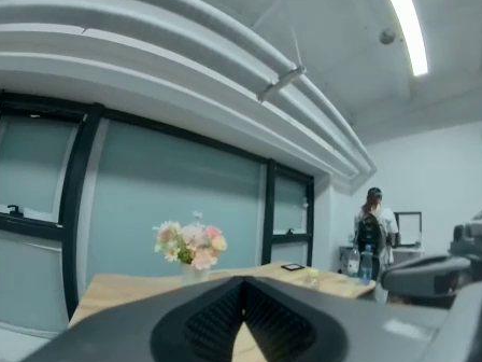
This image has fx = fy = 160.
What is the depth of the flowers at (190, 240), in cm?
39.2
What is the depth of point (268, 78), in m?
0.972
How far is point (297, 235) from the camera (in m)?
2.060
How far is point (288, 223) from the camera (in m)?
2.062
